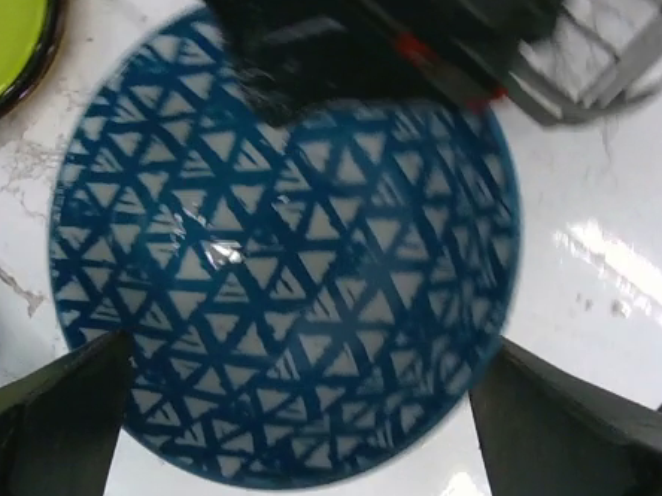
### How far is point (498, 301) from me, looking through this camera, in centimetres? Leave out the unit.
13.2

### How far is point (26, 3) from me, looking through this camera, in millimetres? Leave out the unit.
351

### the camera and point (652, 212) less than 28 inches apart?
Yes

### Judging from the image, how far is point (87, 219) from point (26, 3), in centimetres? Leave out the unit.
26.7

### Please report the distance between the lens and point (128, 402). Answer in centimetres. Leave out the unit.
14.5

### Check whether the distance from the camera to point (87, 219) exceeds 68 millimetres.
Yes

